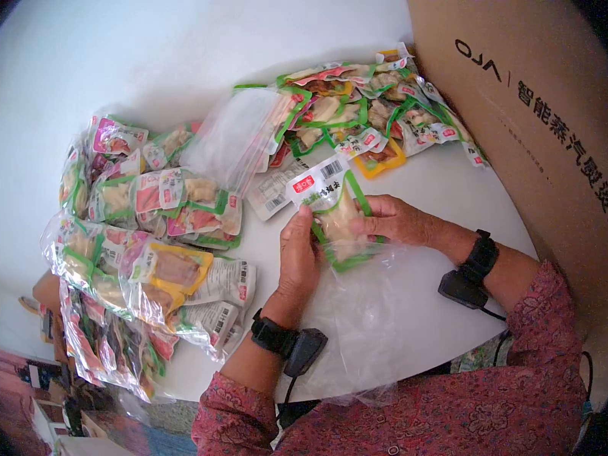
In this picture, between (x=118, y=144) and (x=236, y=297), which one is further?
(x=118, y=144)

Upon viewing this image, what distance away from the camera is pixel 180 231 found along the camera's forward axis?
14.05 inches

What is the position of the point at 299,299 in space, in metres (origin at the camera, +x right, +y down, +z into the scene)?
(-0.006, 0.089, 0.281)

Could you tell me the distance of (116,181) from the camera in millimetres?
354

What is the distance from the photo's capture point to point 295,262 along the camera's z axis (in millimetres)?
271

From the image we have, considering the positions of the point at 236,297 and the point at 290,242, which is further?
the point at 236,297

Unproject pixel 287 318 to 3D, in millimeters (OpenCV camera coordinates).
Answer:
(-20, 112, 275)

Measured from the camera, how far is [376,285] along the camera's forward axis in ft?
0.971

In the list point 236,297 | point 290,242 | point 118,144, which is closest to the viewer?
point 290,242

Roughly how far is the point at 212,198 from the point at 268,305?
21.0 cm

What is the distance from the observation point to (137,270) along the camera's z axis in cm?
29.2

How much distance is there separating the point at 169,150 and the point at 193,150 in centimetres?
8.3

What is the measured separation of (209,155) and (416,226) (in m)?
0.353

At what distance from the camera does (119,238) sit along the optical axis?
324mm

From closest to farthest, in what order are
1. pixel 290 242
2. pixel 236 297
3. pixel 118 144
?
pixel 290 242 < pixel 236 297 < pixel 118 144

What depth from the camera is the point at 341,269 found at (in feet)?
1.017

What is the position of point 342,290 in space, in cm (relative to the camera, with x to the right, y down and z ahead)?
(5.0, 8.0, 29.0)

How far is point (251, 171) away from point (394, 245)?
264 mm

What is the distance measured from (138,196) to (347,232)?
345mm

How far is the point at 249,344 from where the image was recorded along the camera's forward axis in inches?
10.58

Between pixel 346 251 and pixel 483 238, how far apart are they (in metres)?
0.187

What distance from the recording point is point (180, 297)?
11.23 inches
